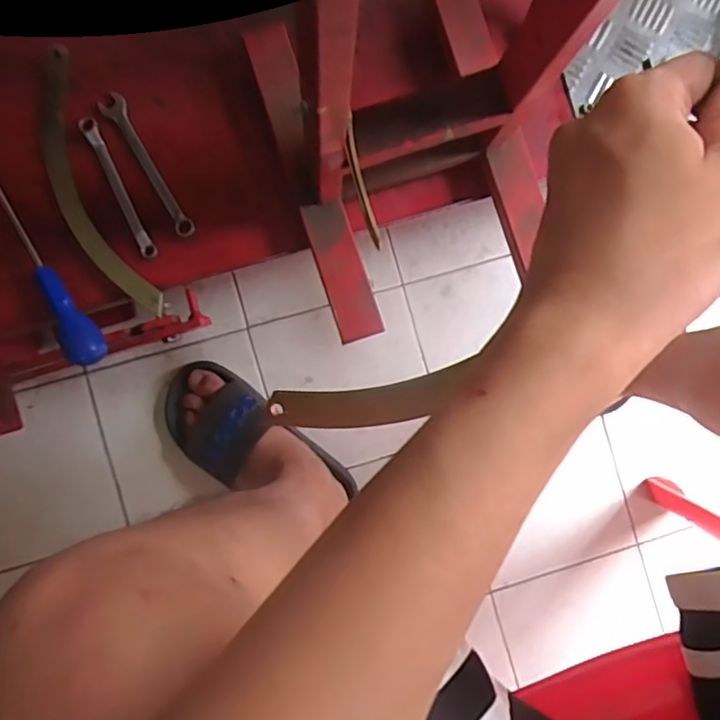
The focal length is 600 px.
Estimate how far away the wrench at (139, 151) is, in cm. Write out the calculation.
Edge pixels: (108, 98), (194, 234)
Actual size across the line of sight ≈ 14.5 cm
Size in the image = sqrt((194 - 108)^2 + (234 - 98)^2) = 161 px
Distance = focal length * actual size / size in the image = 600 * 14.5 / 161 = 54.0 cm
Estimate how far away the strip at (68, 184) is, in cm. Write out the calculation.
Edge pixels: (52, 46), (159, 317)
Actual size across the line of sight ≈ 25.7 cm
Size in the image = sqrt((159 - 52)^2 + (317 - 46)^2) = 291 px
Distance = focal length * actual size / size in the image = 600 * 25.7 / 291 = 53.0 cm
